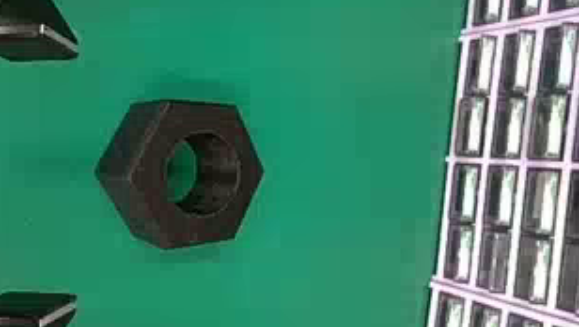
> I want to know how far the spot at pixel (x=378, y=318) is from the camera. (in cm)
About 47.1cm.
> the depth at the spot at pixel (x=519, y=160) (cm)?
The depth is 49.6cm.
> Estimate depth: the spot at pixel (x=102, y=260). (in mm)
248mm from the camera.
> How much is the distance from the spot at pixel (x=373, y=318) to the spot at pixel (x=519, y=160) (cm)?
About 25.3cm.
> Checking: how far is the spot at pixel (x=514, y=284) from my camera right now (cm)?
Maybe 48.5cm.
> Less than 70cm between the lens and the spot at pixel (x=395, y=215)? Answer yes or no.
yes
